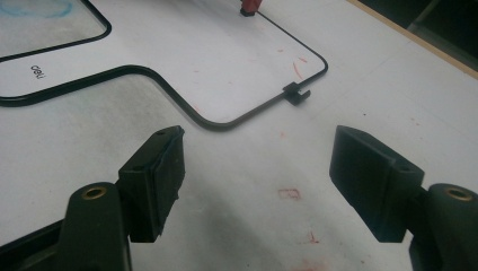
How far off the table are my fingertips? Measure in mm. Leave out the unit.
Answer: 40
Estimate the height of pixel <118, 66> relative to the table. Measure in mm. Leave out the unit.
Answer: 0
